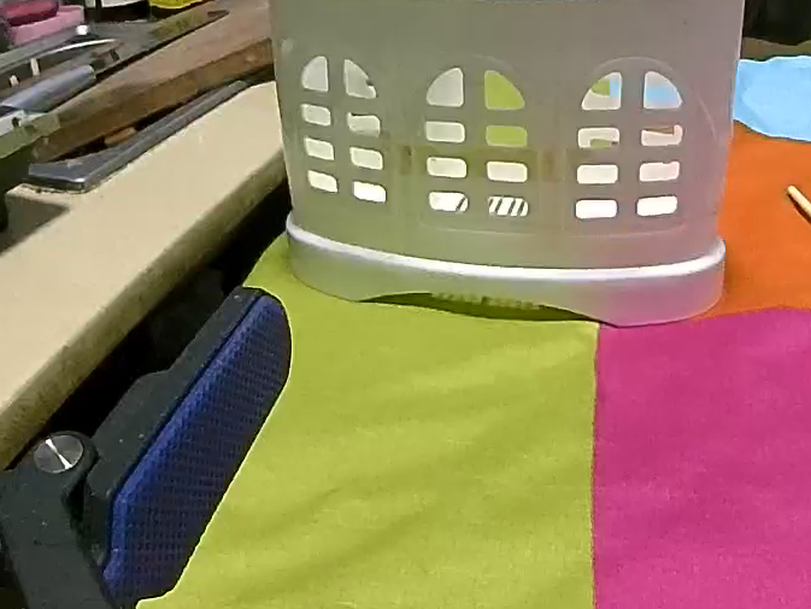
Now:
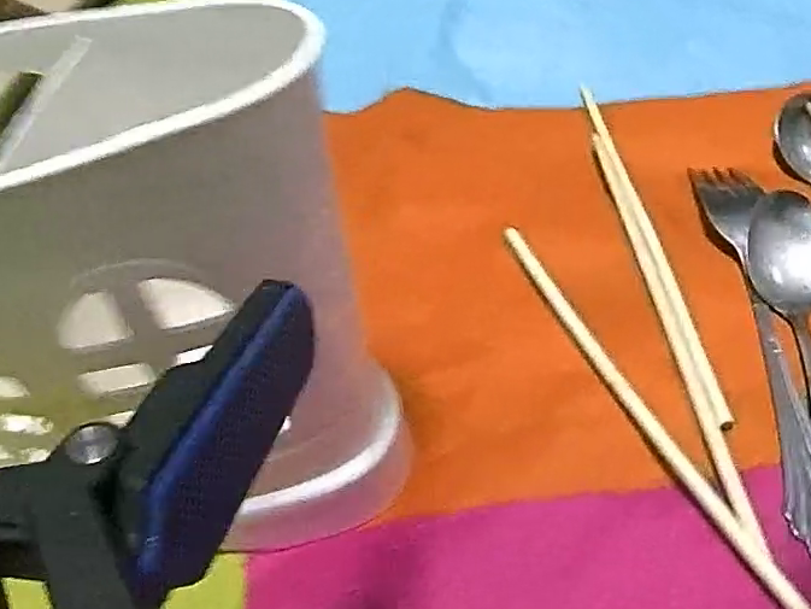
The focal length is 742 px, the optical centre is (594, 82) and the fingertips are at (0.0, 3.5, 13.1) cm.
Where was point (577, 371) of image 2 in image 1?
out of view
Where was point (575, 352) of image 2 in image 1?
out of view
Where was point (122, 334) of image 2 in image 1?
[617, 106]
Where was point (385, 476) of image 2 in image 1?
[707, 286]
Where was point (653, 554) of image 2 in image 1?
out of view
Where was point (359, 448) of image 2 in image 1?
[701, 253]
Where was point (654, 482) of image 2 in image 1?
out of view
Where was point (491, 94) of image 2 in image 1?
[770, 129]
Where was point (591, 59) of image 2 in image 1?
out of view
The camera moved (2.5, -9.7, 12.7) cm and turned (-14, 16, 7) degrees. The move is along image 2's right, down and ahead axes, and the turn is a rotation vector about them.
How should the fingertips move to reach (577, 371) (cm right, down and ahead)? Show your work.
Same point in image 1: out of view, so can't triangulate
Depth ≈ 21.6 cm
Right of the camera ≈ -0.5 cm
Down from the camera ≈ 8.9 cm
Offset = (right, down, depth) - fingertips = (-0.5, 8.9, 21.6) - (0.0, 3.5, 13.1) = (-0.5, 5.4, 8.5) cm
Between the fingers? no
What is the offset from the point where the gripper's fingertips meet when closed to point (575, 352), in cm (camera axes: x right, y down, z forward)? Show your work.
Same point in image 1: out of view, so can't triangulate
Depth ≈ 22.3 cm
Right of the camera ≈ -0.6 cm
Down from the camera ≈ 8.5 cm
Offset = (right, down, depth) - fingertips = (-0.6, 8.5, 22.3) - (0.0, 3.5, 13.1) = (-0.6, 5.0, 9.2) cm
Between the fingers? no
